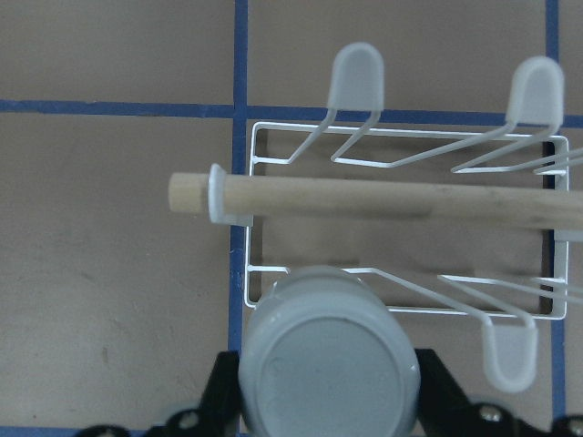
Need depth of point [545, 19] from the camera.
318 millimeters
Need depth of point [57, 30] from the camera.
314 millimeters
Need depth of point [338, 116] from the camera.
313 millimeters
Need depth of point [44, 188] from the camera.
310 millimeters
